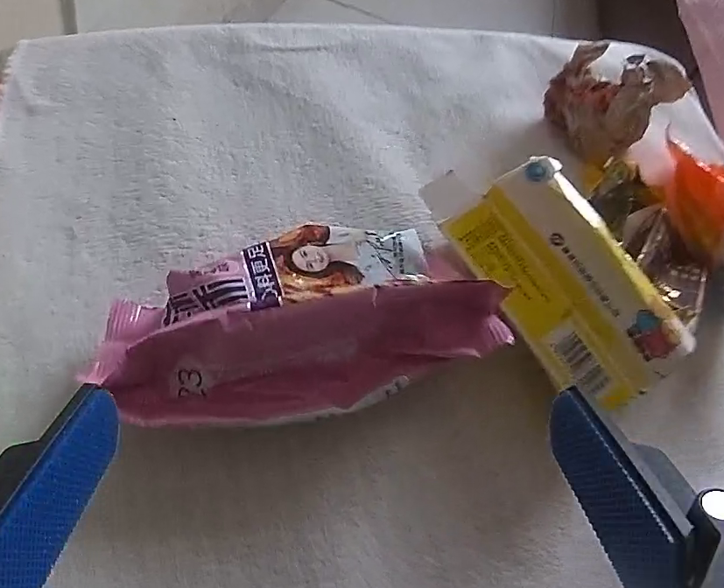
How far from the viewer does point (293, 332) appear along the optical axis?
0.173m

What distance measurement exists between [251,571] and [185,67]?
253 millimetres

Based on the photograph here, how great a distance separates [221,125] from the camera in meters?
0.259

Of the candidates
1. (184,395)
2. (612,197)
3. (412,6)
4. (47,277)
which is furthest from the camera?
(412,6)

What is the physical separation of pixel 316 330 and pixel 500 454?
105 mm

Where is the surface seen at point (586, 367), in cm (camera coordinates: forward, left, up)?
(21.6, -9.6, -3.3)

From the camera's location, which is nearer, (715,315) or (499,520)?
(499,520)

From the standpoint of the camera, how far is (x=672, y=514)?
2.71 inches

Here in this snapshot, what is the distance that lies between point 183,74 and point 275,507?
22.5 centimetres

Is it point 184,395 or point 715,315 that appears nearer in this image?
point 184,395

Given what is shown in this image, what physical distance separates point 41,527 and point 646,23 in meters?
1.199

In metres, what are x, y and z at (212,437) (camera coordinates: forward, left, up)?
(0.195, 0.056, -0.056)

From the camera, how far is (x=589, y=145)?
30.3 centimetres

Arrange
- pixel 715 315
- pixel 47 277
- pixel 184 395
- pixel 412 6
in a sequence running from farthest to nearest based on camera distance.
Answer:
1. pixel 412 6
2. pixel 715 315
3. pixel 47 277
4. pixel 184 395

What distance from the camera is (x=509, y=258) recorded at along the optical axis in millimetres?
232

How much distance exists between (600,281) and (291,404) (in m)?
0.138

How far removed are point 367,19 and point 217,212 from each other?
96.3 centimetres

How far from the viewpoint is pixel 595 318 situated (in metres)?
0.218

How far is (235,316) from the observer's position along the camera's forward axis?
6.58 inches

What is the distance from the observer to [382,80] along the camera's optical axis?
30.0 centimetres

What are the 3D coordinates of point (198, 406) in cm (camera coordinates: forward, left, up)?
(17.0, 5.4, -3.8)

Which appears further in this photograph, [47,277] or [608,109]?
[608,109]

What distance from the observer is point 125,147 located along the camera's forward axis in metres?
0.239
